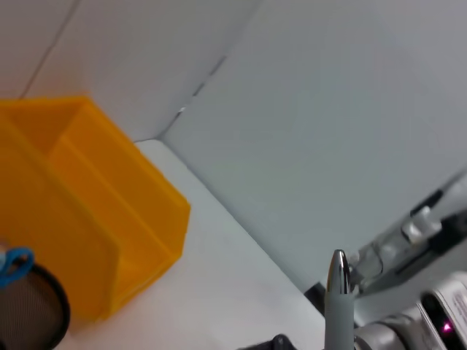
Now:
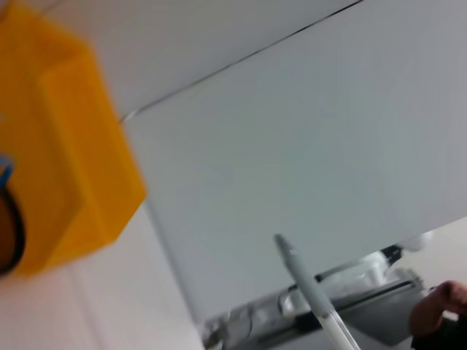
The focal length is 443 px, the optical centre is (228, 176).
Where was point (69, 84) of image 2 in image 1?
[87, 131]
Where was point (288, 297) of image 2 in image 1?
[410, 224]
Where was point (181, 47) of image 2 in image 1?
[179, 45]
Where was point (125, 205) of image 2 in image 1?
[175, 223]
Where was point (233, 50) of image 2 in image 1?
[237, 20]
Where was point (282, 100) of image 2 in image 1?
[308, 46]
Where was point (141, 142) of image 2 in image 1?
[191, 141]
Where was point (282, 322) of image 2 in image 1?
[413, 250]
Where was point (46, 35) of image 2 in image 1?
[40, 102]
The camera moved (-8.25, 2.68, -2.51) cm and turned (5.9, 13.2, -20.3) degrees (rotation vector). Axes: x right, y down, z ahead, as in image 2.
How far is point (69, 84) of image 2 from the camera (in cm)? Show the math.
Same point in image 1: (87, 131)
Lens distortion: small
Without the rotation = (87, 131) rotated by (-5.9, -13.2, 20.3) degrees = (-12, 104)
Parallax in x = -12 - 69 = -81 px
Pixels from centre = -12 - 228 = -240 px
Depth = (focal length * move right - pixels from centre * move ahead) / parallax = (443 * (-8.25) - (-240) * (-2.51)) / (-81) = (-3654.75 - 602.4) / (-81) = -4257.15 / (-81) = 52.6 cm
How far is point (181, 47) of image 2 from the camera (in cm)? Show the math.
Same point in image 1: (179, 45)
Lens distortion: small
Without the rotation = (179, 45) rotated by (-5.9, -13.2, 20.3) degrees = (119, 61)
Parallax in x = 119 - 181 = -62 px
Pixels from centre = 119 - 228 = -109 px
Depth = (focal length * move right - pixels from centre * move ahead) / parallax = (443 * (-8.25) - (-109) * (-2.51)) / (-62) = (-3654.75 - 273.59) / (-62) = -3928.34 / (-62) = 63.4 cm
